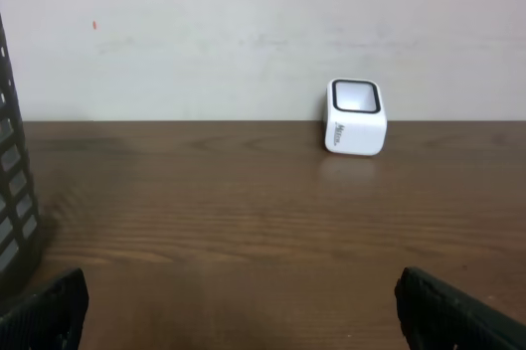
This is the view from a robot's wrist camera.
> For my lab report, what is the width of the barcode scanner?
0.092 meters.
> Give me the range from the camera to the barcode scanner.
0.488 meters.
